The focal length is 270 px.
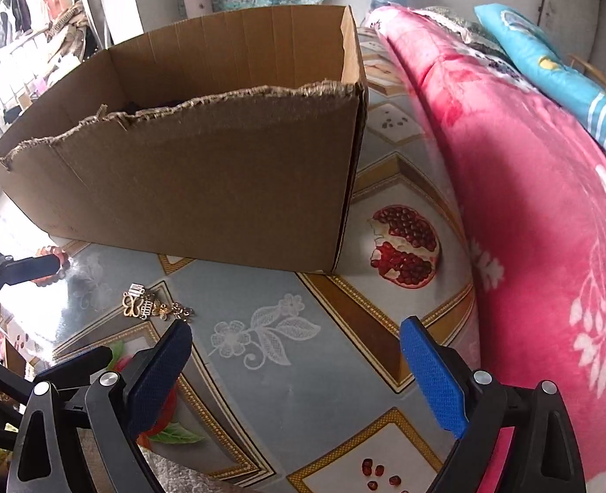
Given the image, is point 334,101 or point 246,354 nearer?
point 334,101

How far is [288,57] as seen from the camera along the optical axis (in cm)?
23.1

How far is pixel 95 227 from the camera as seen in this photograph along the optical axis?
14.9 centimetres

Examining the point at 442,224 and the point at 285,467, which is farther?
the point at 442,224

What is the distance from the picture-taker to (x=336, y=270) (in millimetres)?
160

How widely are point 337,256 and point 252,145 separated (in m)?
0.075

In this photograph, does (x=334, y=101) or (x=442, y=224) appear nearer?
(x=334, y=101)

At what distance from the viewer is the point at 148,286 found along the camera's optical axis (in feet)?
0.515

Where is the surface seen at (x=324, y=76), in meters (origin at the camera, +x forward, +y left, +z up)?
(0.246, -0.023, 0.181)

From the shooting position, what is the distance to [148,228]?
0.140 m

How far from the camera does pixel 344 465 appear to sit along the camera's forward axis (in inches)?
3.97

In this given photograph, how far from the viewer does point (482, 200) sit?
20.9 centimetres

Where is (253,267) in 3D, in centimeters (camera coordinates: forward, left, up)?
(16.4, 3.1, -1.3)

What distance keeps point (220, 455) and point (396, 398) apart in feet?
0.320

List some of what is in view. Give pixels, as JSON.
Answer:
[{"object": "pink floral blanket", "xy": [530, 180]}]

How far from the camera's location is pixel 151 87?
10.37 inches

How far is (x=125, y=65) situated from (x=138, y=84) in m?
0.036

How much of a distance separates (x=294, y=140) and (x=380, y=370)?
11.8 cm
